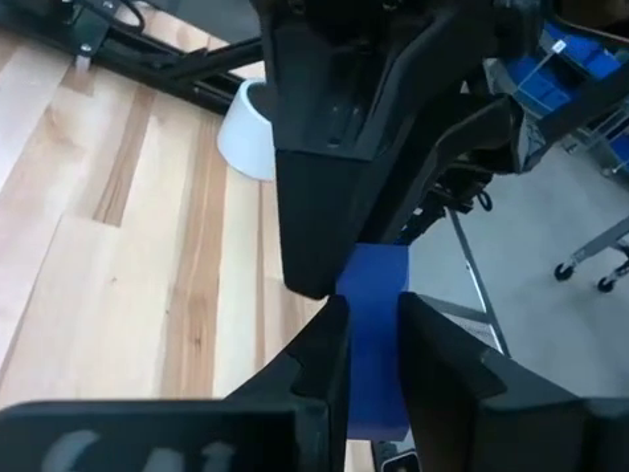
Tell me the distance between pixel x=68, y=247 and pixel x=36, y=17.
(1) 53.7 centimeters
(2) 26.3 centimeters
(2) 26.3 centimeters
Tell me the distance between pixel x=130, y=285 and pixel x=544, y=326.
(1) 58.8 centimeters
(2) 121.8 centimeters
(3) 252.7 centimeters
(3) 252.7 centimeters
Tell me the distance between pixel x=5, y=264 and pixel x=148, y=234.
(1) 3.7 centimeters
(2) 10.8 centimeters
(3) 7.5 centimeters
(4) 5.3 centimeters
(2) 10.8 centimeters
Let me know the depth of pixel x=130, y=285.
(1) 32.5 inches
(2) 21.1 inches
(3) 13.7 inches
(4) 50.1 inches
(3) 13.7 inches
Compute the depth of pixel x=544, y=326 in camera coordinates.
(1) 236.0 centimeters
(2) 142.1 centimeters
(1) 236.0 centimeters
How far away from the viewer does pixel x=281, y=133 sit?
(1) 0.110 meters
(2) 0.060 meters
(1) 0.110 meters
